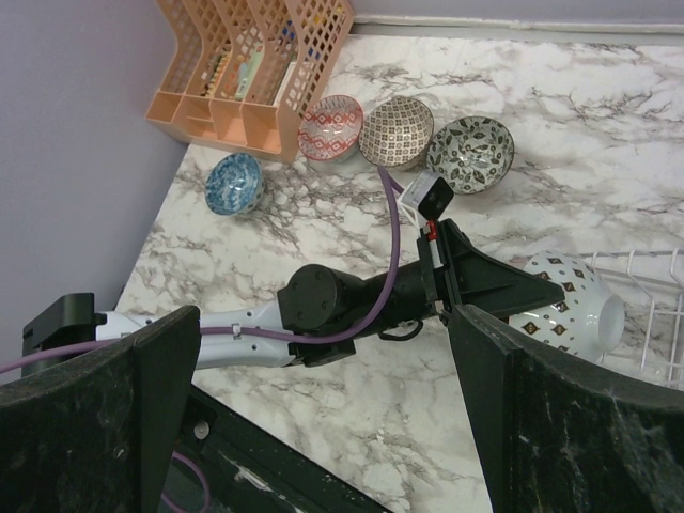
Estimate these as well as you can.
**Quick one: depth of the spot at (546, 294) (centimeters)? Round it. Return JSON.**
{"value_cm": 33}

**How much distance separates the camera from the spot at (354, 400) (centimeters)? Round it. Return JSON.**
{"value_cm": 60}

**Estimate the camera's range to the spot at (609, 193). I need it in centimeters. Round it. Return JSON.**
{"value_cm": 53}

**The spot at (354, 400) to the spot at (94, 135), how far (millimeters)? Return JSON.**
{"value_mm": 666}

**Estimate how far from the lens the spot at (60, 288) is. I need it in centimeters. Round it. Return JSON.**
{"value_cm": 80}

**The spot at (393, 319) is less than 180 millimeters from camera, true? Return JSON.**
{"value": false}

